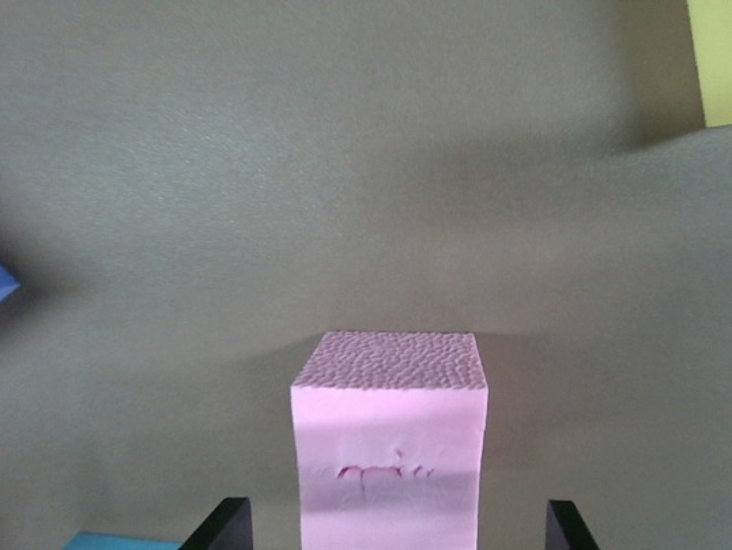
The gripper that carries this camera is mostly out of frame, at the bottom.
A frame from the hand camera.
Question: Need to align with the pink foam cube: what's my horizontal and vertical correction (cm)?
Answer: 0.3 cm to the left, 2.7 cm up.

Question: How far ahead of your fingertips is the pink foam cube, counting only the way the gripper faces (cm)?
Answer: 0.6 cm.

